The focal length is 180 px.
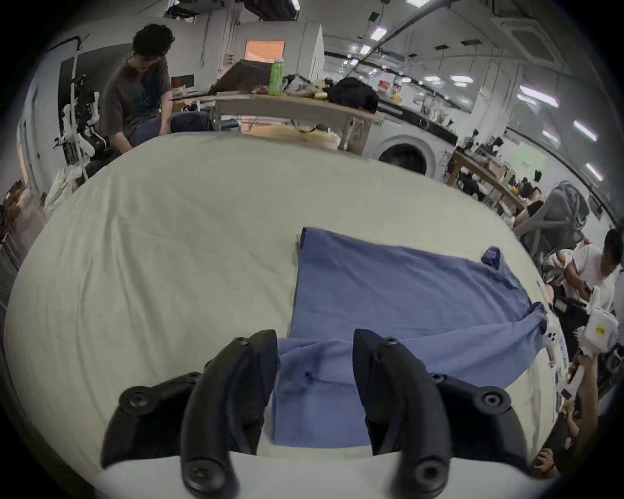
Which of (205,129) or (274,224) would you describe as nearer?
(274,224)

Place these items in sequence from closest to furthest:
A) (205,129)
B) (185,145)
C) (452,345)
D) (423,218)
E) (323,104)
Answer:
(452,345)
(423,218)
(185,145)
(323,104)
(205,129)

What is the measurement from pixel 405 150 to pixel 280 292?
1.141m

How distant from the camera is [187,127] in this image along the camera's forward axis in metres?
0.701

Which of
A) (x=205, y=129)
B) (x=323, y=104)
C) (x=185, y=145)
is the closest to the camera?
(x=185, y=145)

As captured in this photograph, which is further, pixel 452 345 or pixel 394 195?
pixel 394 195

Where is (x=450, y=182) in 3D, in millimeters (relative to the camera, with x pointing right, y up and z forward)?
(990, 490, 1031)

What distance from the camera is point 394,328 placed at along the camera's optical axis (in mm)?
196

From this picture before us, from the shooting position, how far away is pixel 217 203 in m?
0.286

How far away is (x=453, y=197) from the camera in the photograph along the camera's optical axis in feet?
2.105

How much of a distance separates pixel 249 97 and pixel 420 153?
998 millimetres

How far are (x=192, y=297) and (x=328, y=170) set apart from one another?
1.446 ft

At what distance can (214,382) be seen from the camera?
54mm

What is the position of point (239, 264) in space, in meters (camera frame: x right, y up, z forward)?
(-0.089, -0.018, 0.215)

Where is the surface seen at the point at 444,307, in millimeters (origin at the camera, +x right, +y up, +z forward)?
(203, -88, 229)

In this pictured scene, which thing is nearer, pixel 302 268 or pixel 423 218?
pixel 302 268

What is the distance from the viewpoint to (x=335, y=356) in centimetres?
16.2

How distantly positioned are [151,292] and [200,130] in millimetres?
1058

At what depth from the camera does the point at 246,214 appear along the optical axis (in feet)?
0.921

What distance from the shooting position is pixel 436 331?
7.83 inches

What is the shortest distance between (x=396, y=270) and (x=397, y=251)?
33mm

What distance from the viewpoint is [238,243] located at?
23.7 centimetres

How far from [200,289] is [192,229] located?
0.343 ft
